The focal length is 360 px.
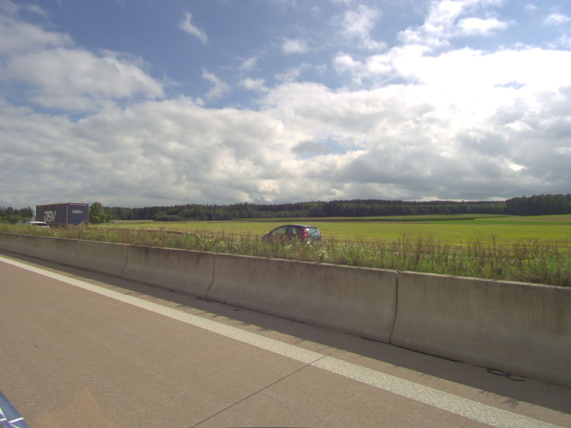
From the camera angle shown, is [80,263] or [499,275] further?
[80,263]

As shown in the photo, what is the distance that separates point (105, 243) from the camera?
1005 cm

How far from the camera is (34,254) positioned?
13.5 m

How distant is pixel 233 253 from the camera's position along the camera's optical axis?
6.84m

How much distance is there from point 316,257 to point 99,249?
23.6 feet

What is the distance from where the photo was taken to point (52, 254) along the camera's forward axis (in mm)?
12352

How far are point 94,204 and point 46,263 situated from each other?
119 feet

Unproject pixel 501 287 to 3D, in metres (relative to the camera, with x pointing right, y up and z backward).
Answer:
(2.16, -0.71, -3.66)

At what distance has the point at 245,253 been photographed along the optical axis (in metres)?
6.44

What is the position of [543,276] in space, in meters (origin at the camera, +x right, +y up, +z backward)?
(2.60, -0.61, -3.71)

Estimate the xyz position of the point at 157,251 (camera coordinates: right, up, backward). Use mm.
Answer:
(-2884, -835, -7918)

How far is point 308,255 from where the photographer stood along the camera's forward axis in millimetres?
5462

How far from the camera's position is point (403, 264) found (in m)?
4.58

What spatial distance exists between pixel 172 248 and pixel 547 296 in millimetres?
7034

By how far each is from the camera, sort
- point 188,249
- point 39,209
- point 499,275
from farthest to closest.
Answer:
point 39,209
point 188,249
point 499,275

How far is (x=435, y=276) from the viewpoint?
4018mm

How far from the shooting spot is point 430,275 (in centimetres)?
408

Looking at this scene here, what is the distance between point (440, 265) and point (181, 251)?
4.90 meters

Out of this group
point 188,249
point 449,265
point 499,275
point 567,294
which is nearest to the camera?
point 567,294

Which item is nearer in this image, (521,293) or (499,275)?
(521,293)

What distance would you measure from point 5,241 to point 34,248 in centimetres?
520

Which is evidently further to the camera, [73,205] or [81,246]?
[73,205]

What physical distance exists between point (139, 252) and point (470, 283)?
281 inches
